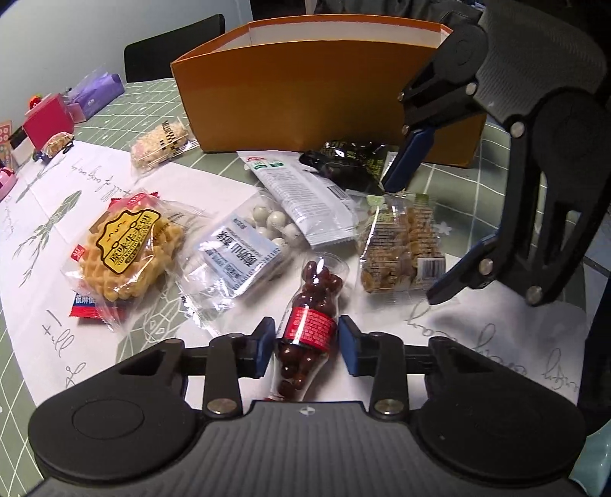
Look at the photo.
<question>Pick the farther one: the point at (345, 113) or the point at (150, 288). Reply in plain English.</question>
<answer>The point at (345, 113) is further away.</answer>
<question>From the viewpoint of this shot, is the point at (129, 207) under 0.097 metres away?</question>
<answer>no</answer>
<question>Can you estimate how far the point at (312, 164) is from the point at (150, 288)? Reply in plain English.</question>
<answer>Around 0.17 metres, point to point.</answer>
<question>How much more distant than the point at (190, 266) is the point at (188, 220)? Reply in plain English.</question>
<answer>0.03 metres more distance.</answer>
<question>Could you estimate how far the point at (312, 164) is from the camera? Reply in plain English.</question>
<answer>Somewhere near 0.24 metres.</answer>
